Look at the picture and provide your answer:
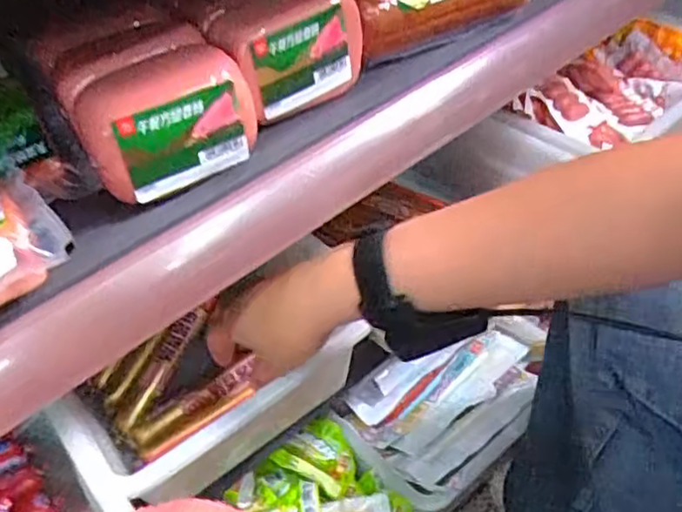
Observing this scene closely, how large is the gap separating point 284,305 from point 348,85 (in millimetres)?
165

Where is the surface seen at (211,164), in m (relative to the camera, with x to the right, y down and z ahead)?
(-0.079, -0.056, 0.408)

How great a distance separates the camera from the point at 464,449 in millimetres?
664

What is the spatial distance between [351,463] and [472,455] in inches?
4.72

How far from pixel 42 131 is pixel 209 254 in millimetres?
126

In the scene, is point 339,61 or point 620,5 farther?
point 620,5

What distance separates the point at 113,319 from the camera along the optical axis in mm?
380

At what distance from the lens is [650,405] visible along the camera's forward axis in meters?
0.46

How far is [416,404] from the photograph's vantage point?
0.71 meters

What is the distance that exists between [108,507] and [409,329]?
22.0cm

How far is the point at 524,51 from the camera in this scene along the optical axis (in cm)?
55.9

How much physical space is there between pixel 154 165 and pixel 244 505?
39.2 centimetres

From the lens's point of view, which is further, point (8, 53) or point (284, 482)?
point (284, 482)

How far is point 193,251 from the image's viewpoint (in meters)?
0.40

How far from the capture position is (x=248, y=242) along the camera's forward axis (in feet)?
1.39

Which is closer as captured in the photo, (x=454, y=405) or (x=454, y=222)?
(x=454, y=222)

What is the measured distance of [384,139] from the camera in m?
0.48

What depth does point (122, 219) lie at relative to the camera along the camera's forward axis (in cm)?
39.6

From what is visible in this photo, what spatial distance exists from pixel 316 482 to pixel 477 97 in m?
0.39

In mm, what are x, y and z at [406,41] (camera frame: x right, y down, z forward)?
(49, -160, 498)

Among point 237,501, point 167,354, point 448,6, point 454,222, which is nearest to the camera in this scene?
point 454,222

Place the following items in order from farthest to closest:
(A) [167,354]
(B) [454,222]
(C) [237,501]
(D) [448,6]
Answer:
(C) [237,501] > (A) [167,354] > (D) [448,6] > (B) [454,222]

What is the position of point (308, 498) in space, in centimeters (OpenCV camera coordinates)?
(-3.0, 22.2, 61.2)
